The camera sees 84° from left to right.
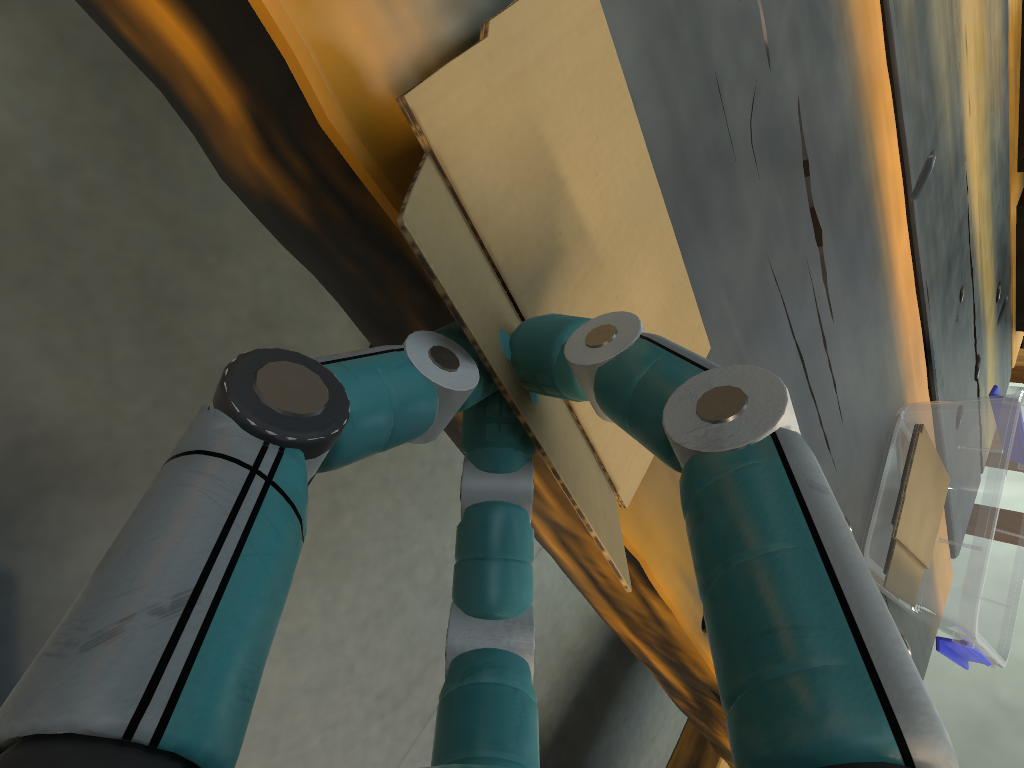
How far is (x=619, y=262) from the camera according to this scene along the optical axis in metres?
0.185

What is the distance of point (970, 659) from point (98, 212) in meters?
1.021

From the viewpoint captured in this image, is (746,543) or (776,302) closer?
(746,543)

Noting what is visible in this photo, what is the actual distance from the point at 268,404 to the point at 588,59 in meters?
0.143

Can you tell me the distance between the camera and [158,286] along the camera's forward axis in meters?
0.751

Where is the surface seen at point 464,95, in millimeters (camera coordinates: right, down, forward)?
(-11, -66, 130)

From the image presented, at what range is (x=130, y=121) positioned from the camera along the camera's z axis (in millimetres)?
712

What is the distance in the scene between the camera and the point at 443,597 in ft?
3.711

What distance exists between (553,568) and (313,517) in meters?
0.630

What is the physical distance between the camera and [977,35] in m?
0.500

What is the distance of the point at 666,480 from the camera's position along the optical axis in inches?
9.37

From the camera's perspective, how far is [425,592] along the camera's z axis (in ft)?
3.609

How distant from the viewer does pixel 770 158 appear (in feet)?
0.882

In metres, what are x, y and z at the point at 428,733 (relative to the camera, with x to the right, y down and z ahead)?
(-0.167, 0.700, 1.143)

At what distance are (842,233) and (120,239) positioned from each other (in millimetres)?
792

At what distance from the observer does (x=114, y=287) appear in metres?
0.719

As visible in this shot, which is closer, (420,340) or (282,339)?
(420,340)

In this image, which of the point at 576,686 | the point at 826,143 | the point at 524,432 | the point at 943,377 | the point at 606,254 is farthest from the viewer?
the point at 576,686

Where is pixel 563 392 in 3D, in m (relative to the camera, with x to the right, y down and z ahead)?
(0.011, 0.002, 0.119)

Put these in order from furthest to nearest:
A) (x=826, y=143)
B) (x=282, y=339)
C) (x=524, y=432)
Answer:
(x=282, y=339) > (x=826, y=143) > (x=524, y=432)

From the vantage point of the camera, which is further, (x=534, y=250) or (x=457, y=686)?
(x=534, y=250)

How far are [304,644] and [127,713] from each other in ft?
3.391

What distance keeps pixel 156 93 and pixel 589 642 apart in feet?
4.707
